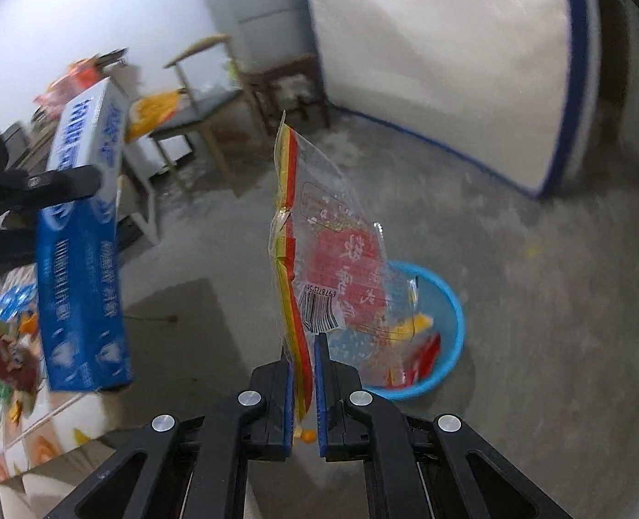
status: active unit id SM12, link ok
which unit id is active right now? SM12
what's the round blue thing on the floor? it's a blue plastic basin with some plastic packaging in it.
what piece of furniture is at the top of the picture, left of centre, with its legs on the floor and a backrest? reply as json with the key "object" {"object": "chair"}
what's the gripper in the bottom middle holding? a clear plastic packaging bag
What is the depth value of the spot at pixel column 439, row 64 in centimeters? 82.8 centimeters.
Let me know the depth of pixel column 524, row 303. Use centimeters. 57.6 centimeters.
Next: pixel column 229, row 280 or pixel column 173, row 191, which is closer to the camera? Pixel column 229, row 280.
